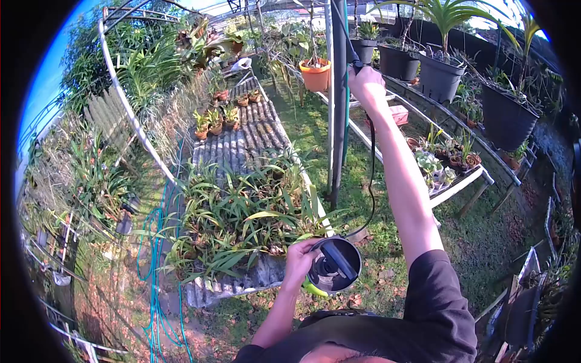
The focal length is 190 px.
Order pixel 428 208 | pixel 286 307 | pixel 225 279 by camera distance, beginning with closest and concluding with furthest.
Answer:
pixel 428 208 < pixel 286 307 < pixel 225 279

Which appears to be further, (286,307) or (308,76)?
(308,76)

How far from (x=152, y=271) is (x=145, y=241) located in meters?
0.46

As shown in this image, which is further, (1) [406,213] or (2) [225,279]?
(2) [225,279]

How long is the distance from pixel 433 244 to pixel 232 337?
5.077 ft

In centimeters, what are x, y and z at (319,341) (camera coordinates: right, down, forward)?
(2.9, 25.7, 22.6)

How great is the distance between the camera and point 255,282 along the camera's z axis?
2.791 feet

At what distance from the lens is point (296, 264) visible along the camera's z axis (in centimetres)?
40.1

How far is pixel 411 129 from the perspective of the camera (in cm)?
242.2

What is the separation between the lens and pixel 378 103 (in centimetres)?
31.4

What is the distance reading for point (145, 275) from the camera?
48.88 inches

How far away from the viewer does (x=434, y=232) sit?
255 mm

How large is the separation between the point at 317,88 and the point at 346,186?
1180mm

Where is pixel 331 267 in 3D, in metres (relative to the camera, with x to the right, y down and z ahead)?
(0.079, 0.213, 0.451)

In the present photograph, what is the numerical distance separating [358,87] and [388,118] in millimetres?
89

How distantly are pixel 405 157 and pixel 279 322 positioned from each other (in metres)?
0.44

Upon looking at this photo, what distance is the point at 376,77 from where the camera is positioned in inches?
12.83

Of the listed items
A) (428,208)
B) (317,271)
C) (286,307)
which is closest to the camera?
(428,208)

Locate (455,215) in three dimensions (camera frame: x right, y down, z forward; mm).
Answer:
(1610, 308, 1428)

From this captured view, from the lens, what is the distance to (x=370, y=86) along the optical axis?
1.044ft

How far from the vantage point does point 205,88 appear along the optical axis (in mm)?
2063

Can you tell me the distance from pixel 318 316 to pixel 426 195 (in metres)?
0.43
